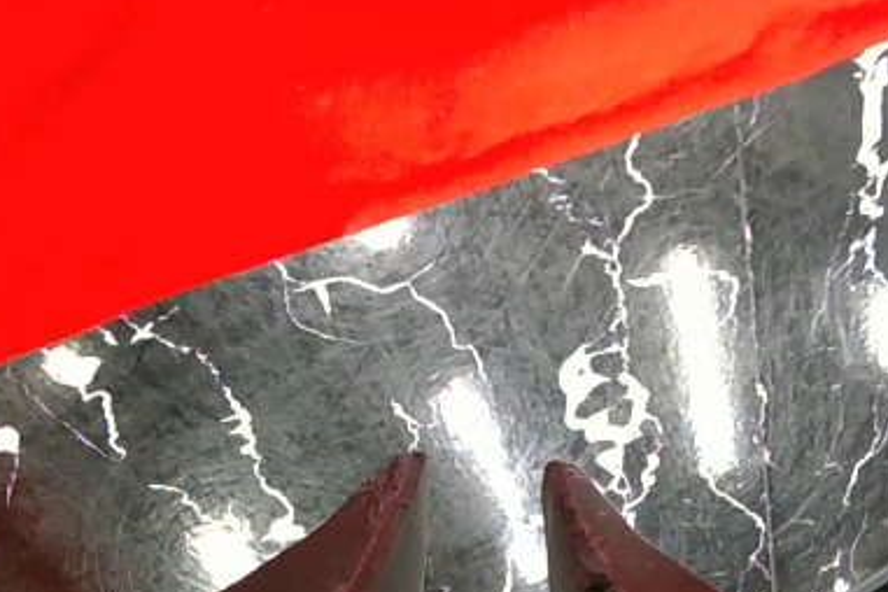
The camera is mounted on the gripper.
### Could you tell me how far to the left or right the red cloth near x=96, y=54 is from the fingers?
left: 2.5in

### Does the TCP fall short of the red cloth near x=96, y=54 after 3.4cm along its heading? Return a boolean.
true

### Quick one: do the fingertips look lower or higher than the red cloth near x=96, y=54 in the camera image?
lower

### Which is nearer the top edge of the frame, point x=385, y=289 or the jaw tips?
point x=385, y=289

